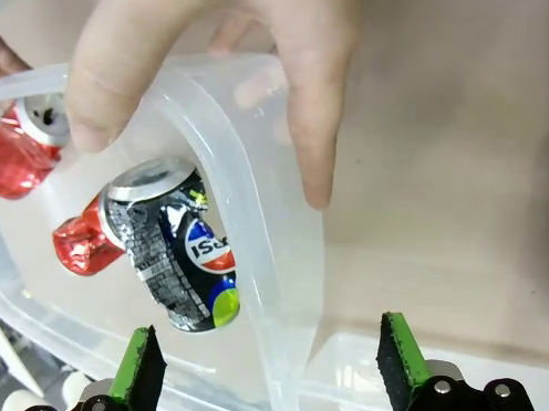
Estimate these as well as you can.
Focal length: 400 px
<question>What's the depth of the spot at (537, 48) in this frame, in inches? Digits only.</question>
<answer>8.3</answer>
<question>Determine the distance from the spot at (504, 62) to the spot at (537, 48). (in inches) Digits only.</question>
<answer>1.1</answer>
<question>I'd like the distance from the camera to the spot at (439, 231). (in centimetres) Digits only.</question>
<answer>30.8</answer>
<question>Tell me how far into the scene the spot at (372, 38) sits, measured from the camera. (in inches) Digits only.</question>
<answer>10.3</answer>
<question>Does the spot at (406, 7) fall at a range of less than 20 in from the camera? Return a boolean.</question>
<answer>true</answer>
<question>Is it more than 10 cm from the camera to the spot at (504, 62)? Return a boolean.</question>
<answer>true</answer>
